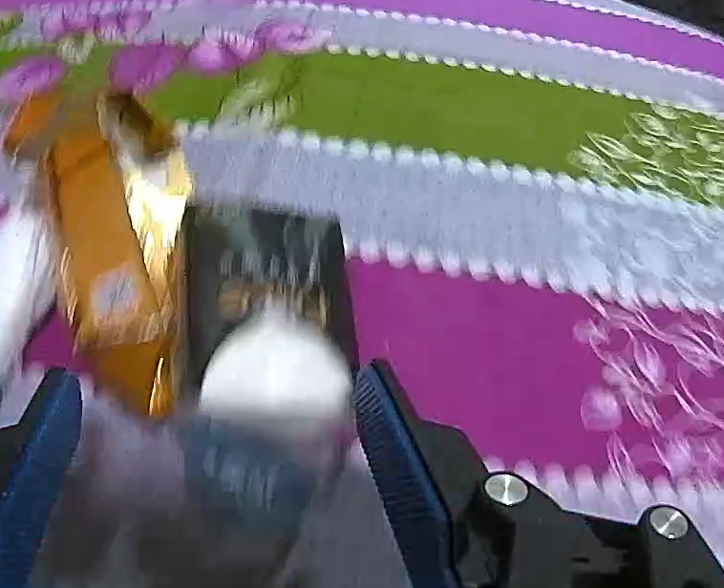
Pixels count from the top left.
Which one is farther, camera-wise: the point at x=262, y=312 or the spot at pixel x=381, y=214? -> spot at pixel x=381, y=214
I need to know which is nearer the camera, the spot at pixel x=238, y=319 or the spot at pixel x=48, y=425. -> spot at pixel x=48, y=425
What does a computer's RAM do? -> Temporarily stores data in use
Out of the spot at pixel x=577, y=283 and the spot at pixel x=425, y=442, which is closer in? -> spot at pixel x=425, y=442
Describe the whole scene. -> A striped cloth in purple, green and pale grey, with floral patterns, covers the surface. A shiny orange and gold wrapper and a dark package lie on the left side, blurred by motion. The black and blue jaws of a gripper reach in from the bottom.
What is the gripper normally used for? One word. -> Grasping
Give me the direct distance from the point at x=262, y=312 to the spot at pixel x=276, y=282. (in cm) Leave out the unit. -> 1.0
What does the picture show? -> A gripper with blue-lined jaws is reaching toward a dark package with a white round shape on it, beside an orange and gold wrapper on a colorful striped cloth.
